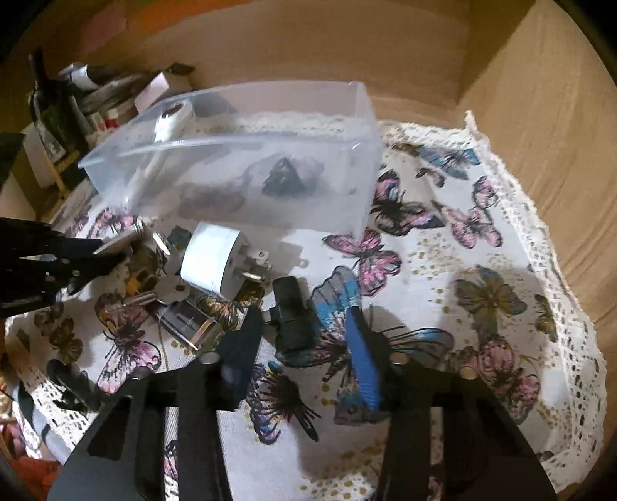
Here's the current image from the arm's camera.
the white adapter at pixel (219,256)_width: 3.5 centimeters.
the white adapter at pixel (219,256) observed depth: 11.9 centimeters.
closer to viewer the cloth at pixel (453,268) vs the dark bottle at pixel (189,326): The dark bottle.
